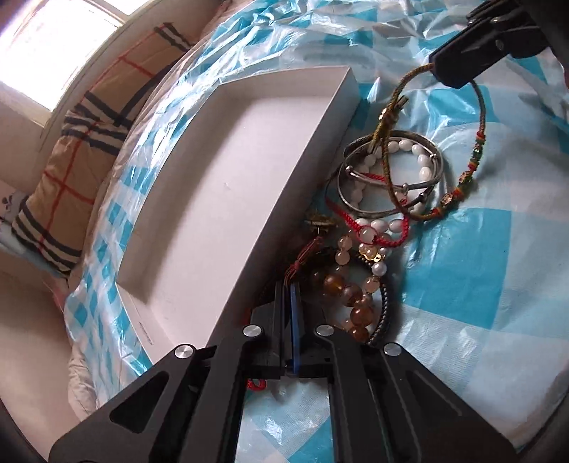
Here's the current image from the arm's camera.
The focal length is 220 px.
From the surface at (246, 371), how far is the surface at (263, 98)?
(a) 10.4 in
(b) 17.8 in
a

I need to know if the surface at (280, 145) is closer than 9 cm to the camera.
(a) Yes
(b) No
b

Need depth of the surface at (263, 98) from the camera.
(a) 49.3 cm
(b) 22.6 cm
b

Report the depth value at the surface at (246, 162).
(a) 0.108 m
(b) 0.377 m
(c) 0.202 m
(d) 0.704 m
c

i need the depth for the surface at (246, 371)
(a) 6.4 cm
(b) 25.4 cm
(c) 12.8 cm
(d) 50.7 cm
a

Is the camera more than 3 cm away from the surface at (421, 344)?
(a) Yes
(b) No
a

